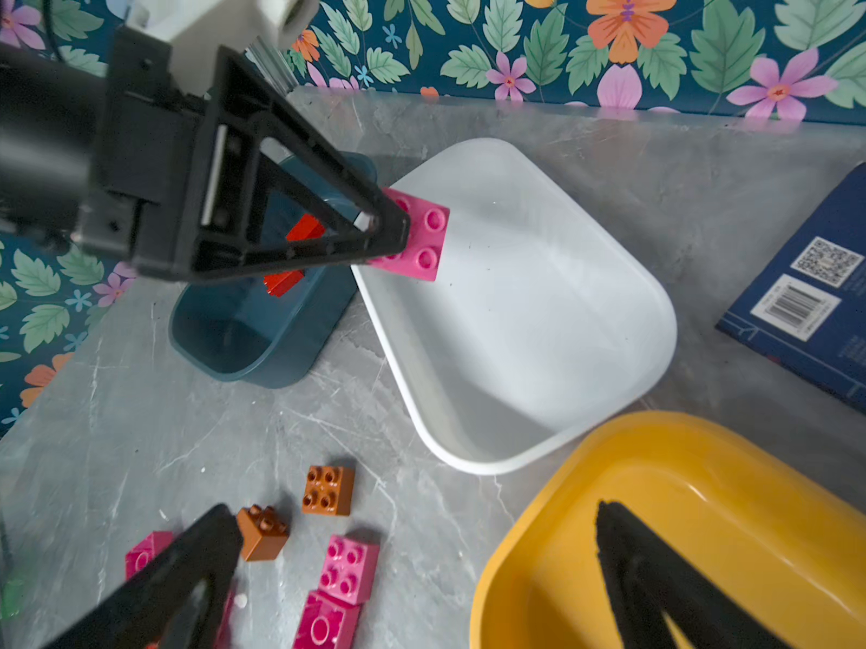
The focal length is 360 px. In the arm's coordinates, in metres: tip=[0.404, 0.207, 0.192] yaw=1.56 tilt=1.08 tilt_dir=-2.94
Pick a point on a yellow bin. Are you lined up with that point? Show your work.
Yellow bin: pixel (800, 560)
Where the gripper would land if lowered straight down: (493, 548)
Offset right in the picture ≈ 0.142 m
Offset up in the picture ≈ -0.003 m
Picture right, in the arm's axes = (cos(yaw), sin(yaw)) = (cos(1.56), sin(1.56)) = (0.011, 1.000)
Picture up, in the arm's axes = (-sin(yaw), cos(yaw)) = (-1.000, 0.011)
Move = offset right × picture right + offset up × picture up = 0.142 × (0.011, 1.000) + (-0.003) × (-1.000, 0.011) = (0.005, 0.142) m
Goal = tip + move = (0.404, 0.207) + (0.005, 0.142) = (0.409, 0.349) m
Distance to move = √(0.005² + 0.142²) = 0.142 m
Lined up (within 0.02 m)? 0.142 ≥ 0.02, so no
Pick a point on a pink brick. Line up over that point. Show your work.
Pink brick: pixel (349, 569)
Where the gripper would land if lowered straight down: (493, 548)
Offset right in the picture ≈ -0.107 m
Offset up in the picture ≈ -0.009 m
Picture right, in the arm's axes = (cos(yaw), sin(yaw)) = (cos(1.56), sin(1.56)) = (0.011, 1.000)
Picture up, in the arm's axes = (-sin(yaw), cos(yaw)) = (-1.000, 0.011)
Move = offset right × picture right + offset up × picture up = -0.107 × (0.011, 1.000) + (-0.009) × (-1.000, 0.011) = (0.008, -0.107) m
Goal = tip + move = (0.404, 0.207) + (0.008, -0.107) = (0.412, 0.100) m
Distance to move = √(0.008² + (-0.107)²) = 0.107 m
Already lined up (within 0.02 m)? 0.107 ≥ 0.02, so no
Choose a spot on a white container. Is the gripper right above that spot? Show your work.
White container: pixel (526, 345)
Where the gripper would land if lowered straight down: (493, 548)
Offset right in the picture ≈ 0.032 m
Offset up in the picture ≈ 0.130 m
Picture right, in the arm's axes = (cos(yaw), sin(yaw)) = (cos(1.56), sin(1.56)) = (0.011, 1.000)
Picture up, in the arm's axes = (-sin(yaw), cos(yaw)) = (-1.000, 0.011)
Move = offset right × picture right + offset up × picture up = 0.032 × (0.011, 1.000) + 0.130 × (-1.000, 0.011) = (-0.130, 0.033) m
Goal = tip + move = (0.404, 0.207) + (-0.130, 0.033) = (0.274, 0.240) m
Distance to move = √((-0.130)² + 0.033²) = 0.134 m
Lined up (within 0.02 m)? 0.134 ≥ 0.02, so no
